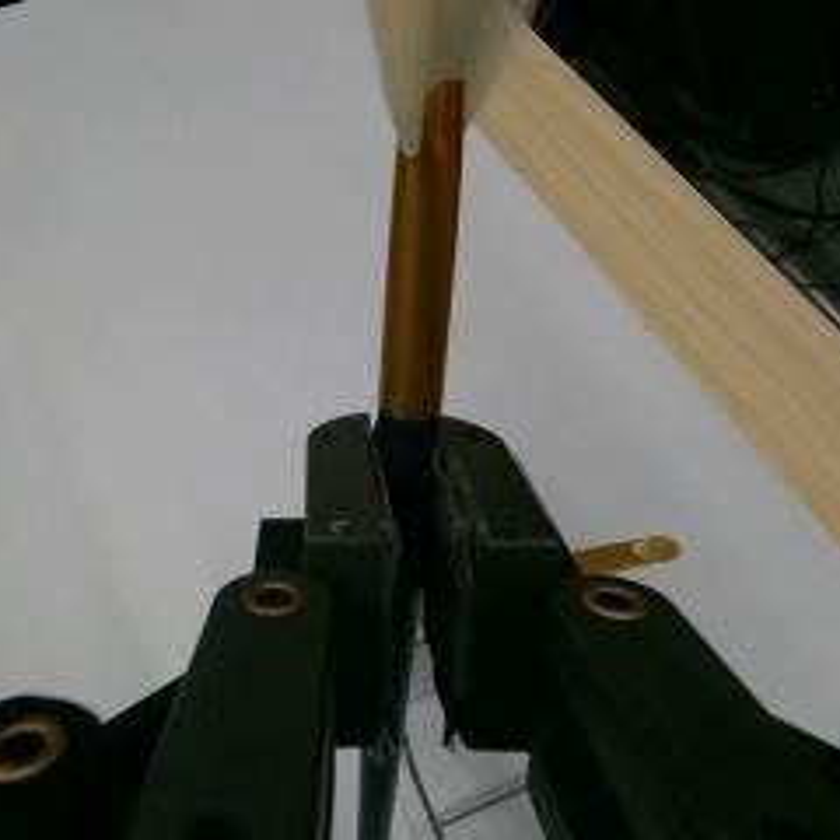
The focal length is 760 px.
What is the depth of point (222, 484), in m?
0.33
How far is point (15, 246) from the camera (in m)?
0.40
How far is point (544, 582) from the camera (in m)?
0.07
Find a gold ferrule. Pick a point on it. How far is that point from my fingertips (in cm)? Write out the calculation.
Where the fingertips would meet: pixel (381, 464), depth ≈ 11.2 cm
Gold ferrule: pixel (428, 173), depth ≈ 8.2 cm
Ahead = object depth − fingertip depth = 8.2 − 11.2 = -3.0 cm
Right of the fingertips ≈ 0.3 cm
Down from the fingertips ≈ -3.3 cm
Total distance = √(ahead² + right² + down²) = √((-3.0)² + 0.3² + (-3.3)²) = 4.5 cm
